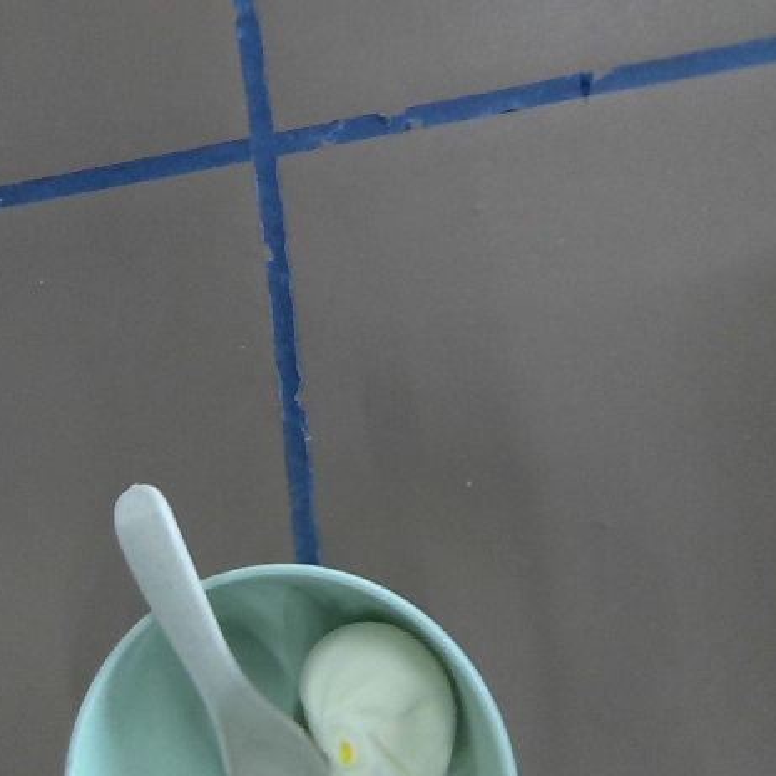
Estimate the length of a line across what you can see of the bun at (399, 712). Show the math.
Real span ~ 5.0 cm
Edges: (303, 712), (457, 712)
Span in the image = 457 - 303 = 154 px
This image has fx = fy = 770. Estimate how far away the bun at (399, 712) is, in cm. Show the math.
Distance = focal length * real span / span in the image = 770 * 5.0 / 154 = 25.0 cm
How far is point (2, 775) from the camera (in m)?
0.30
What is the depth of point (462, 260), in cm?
29.9
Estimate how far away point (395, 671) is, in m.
0.25
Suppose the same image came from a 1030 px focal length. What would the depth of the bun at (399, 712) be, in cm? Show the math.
Distance = focal length * real span / span in the image = 1030 * 5.0 / 154 = 33.4 cm
